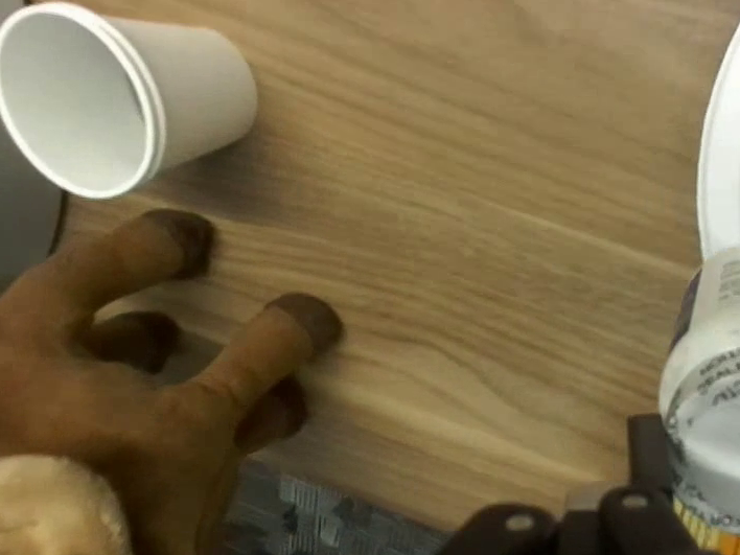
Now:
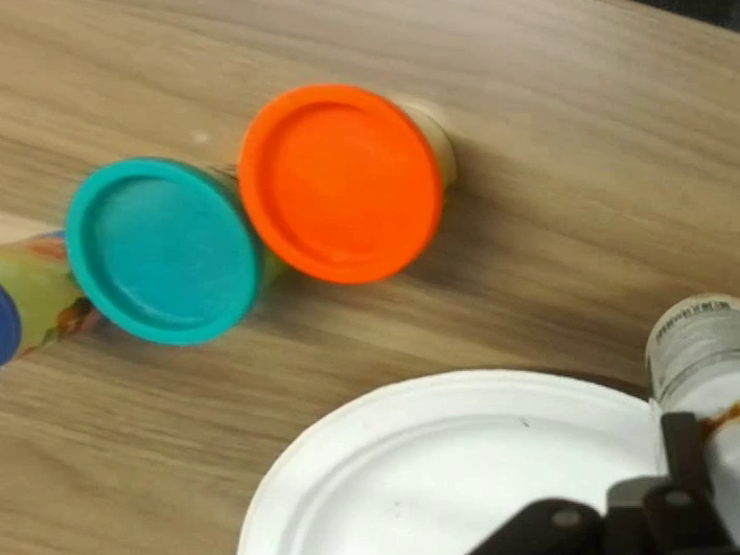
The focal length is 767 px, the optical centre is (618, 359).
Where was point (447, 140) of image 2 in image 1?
out of view
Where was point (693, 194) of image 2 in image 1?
out of view
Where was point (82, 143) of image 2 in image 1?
out of view
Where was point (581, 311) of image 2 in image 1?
out of view
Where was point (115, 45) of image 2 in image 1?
out of view
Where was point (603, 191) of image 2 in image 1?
out of view
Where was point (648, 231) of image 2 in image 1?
out of view
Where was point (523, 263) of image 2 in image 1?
out of view
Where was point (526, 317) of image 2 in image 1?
out of view
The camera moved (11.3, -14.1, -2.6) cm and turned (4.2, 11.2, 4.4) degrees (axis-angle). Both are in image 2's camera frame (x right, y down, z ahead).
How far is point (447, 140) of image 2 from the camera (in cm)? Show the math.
Match in image 1: out of view, so can't triangulate
Depth by eye ≈ 24.5 cm
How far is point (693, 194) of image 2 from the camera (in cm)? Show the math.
Match in image 1: out of view, so can't triangulate
Depth by eye ≈ 25.1 cm
